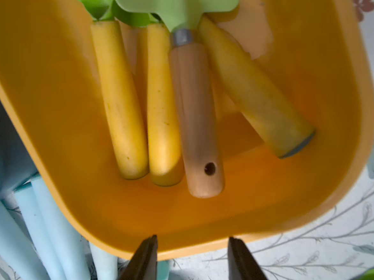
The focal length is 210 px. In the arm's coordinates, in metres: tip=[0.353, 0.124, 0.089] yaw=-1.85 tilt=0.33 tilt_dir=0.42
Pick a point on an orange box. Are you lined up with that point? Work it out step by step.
Orange box: pixel (338, 140)
Going straight down, the gripper lands at: (209, 205)
Offset right in the image ~ 0.060 m
Offset up in the image ~ 0.046 m
Image right, in the arm's axes = (cos(yaw), sin(yaw)) = (cos(-1.85), sin(-1.85)) = (-0.276, -0.961)
Image up, in the arm's axes = (-sin(yaw), cos(yaw)) = (0.961, -0.276)
Move = offset right * image right + offset up * image up = 0.060 * (-0.276, -0.961) + 0.046 * (0.961, -0.276) = (0.028, -0.070) m
New position = tip + move = (0.353, 0.124) + (0.028, -0.070) = (0.381, 0.054) m
Distance to move = sqrt(0.028**2 + (-0.070)**2) = 0.075 m
Lined up (within 0.02 m)? 0.075 >= 0.02, so no
